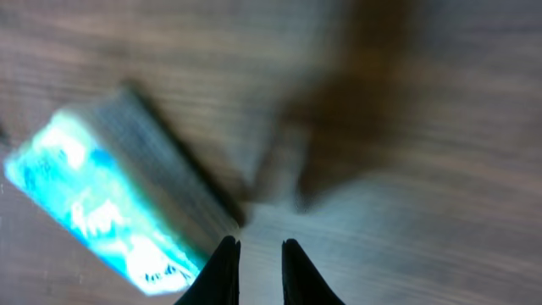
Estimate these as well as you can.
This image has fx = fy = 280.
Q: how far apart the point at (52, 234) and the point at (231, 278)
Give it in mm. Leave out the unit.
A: 150
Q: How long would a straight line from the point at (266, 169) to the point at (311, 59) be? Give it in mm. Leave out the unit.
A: 42
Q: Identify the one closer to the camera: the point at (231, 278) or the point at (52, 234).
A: point at (231, 278)
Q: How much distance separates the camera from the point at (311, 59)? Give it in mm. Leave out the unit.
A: 78
